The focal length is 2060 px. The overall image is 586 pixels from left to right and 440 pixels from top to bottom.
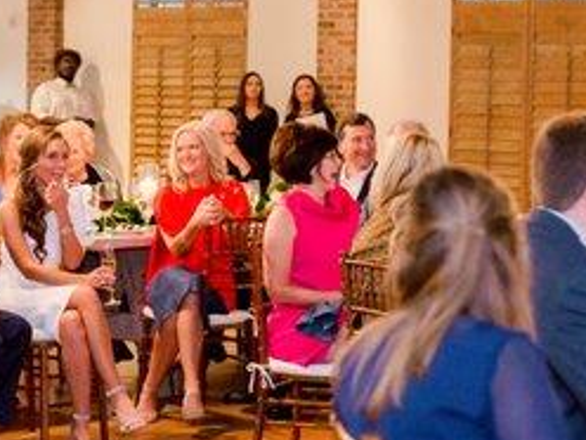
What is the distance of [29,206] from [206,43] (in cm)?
852

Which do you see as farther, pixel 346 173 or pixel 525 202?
pixel 525 202

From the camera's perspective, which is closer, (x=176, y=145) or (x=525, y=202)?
(x=176, y=145)

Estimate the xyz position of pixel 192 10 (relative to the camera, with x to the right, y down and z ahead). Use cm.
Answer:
(-81, -168, 1653)

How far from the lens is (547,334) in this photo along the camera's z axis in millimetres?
4084

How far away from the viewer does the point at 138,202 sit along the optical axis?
33.0ft

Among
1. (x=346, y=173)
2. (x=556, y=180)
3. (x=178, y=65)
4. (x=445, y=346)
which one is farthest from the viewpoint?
(x=178, y=65)

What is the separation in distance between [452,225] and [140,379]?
6112 millimetres

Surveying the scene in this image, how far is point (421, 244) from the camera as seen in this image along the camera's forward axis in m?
3.24

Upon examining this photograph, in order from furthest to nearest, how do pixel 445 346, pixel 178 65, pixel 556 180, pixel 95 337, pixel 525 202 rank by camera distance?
1. pixel 178 65
2. pixel 525 202
3. pixel 95 337
4. pixel 556 180
5. pixel 445 346

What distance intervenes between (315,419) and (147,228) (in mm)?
1309

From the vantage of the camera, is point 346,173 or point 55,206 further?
point 346,173

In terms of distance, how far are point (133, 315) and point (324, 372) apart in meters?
2.30

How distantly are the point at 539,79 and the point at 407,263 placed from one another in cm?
1098

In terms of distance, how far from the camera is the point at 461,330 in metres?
3.15

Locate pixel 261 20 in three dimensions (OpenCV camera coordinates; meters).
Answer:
(-0.25, -1.55, 15.97)

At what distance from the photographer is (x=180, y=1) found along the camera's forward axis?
16712mm

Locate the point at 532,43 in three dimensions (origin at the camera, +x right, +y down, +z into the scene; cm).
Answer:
(162, -120, 1409)

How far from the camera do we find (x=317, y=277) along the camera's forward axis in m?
7.63

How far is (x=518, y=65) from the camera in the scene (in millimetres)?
14172

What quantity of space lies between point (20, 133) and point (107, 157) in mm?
7966

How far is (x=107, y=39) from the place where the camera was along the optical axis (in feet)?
57.1

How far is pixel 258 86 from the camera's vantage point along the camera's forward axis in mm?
15210
